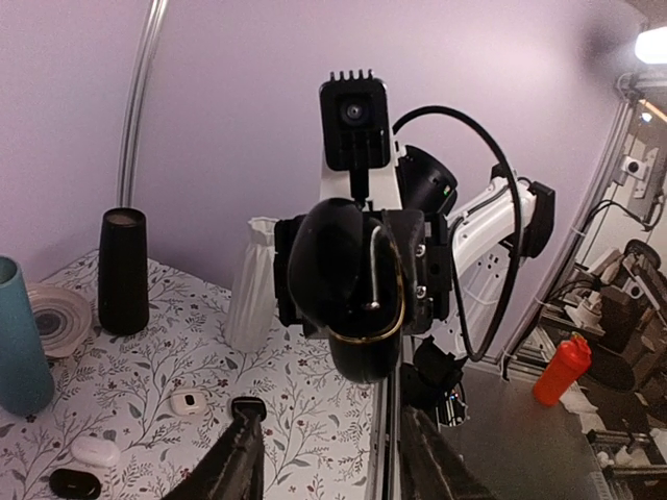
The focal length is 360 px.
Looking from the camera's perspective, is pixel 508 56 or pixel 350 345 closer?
pixel 350 345

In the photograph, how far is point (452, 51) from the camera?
58.7cm

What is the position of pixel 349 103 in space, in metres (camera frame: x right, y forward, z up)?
(0.010, 0.173, 0.073)

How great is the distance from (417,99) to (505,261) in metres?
0.360

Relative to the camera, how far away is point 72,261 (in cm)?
66.0

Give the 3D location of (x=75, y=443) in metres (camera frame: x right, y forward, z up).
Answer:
(-0.320, 0.319, -0.249)

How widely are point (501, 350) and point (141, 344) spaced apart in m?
0.799

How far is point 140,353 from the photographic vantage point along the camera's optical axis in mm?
522

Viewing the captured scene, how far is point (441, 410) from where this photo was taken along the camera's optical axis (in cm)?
59.9

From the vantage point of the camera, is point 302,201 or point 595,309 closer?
point 302,201

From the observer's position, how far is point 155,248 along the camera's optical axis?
0.843 metres

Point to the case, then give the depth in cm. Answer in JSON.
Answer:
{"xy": [346, 273], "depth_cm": 8.9}

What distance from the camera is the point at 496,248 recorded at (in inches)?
18.21

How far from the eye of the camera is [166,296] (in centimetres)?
68.3

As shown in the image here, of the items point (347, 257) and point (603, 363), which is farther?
point (603, 363)

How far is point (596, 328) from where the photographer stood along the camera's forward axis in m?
1.078

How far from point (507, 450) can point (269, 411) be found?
17.58 inches

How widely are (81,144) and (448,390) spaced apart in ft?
2.753
